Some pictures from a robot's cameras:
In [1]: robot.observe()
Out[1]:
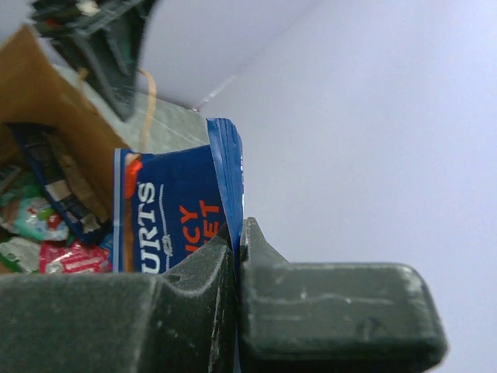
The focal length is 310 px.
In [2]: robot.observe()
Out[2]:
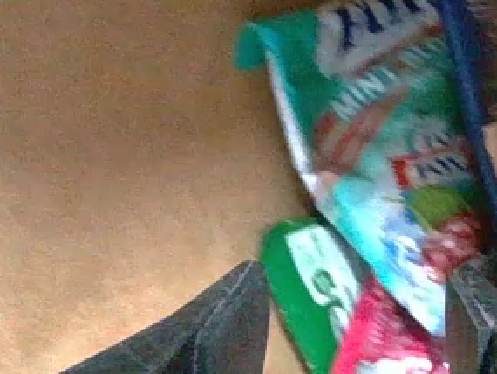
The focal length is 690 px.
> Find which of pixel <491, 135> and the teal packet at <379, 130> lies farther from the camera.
the teal packet at <379, 130>
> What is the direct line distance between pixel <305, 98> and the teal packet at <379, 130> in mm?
30 mm
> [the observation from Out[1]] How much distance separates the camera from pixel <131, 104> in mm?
270 mm
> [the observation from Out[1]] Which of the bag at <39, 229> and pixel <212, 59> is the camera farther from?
pixel <212, 59>
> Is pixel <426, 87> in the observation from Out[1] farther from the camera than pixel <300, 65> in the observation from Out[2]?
yes
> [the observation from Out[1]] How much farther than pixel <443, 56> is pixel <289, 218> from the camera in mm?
185 mm
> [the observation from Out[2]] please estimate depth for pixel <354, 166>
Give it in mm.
254 mm
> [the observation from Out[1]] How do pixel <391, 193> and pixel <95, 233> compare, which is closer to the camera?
pixel <95, 233>
